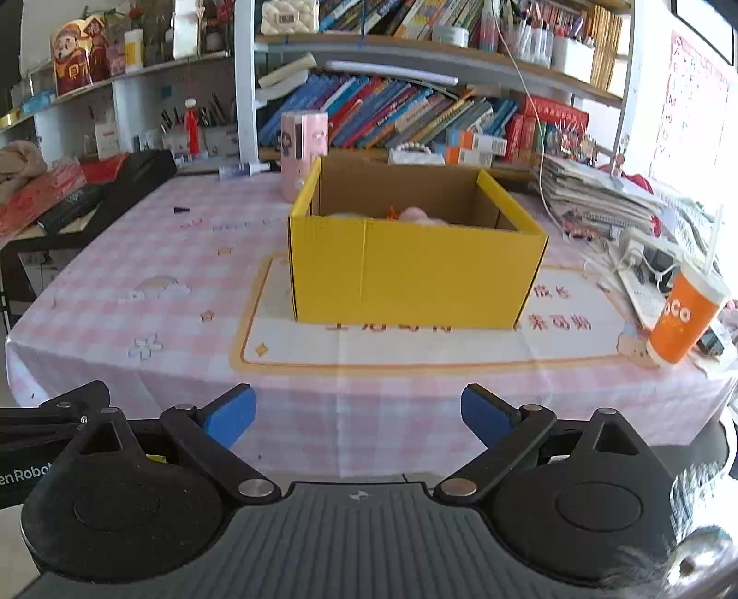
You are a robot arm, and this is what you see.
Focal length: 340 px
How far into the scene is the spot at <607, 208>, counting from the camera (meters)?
0.558
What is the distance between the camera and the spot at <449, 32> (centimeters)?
55.4
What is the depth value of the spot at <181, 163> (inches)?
31.3
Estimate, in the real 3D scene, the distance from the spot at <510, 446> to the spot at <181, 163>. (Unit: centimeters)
98.4
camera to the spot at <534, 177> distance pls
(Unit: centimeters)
75.6
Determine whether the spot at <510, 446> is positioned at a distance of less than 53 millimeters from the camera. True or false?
false
